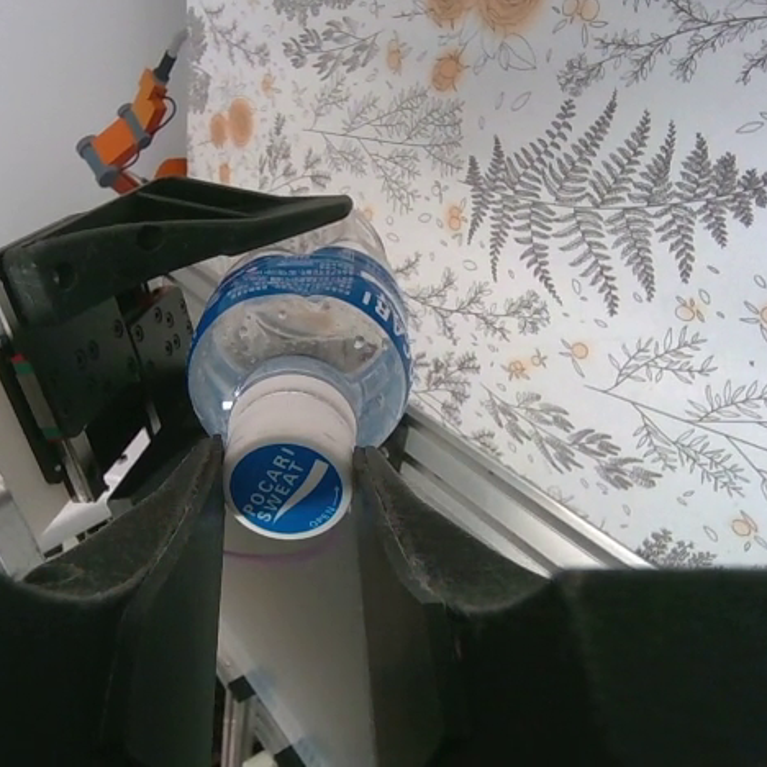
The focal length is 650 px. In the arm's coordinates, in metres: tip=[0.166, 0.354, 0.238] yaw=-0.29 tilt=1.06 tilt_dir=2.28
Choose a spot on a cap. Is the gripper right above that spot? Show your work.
Cap: at (289, 485)
Going straight down, the gripper lands at: (747, 311)
Offset right in the image ≈ 0.013 m (measured parallel to the ground, though from here the point appears left of the landing spot)
Offset up in the image ≈ 0.002 m
Image right, in the arm's axes = (cos(yaw), sin(yaw)) = (cos(-0.29), sin(-0.29)) = (0.958, -0.286)
Image up, in the arm's axes = (-sin(yaw), cos(yaw)) = (0.286, 0.958)
Move = offset right * image right + offset up * image up = 0.013 * (0.958, -0.286) + 0.002 * (0.286, 0.958) = (0.013, -0.002) m
Goal = tip + move = (0.166, 0.354) + (0.013, -0.002) = (0.179, 0.352) m
Length of the move = sqrt(0.013^2 + (-0.002)^2) = 0.013 m
Lined up (within 0.02 m)? 0.013 < 0.02, so yes
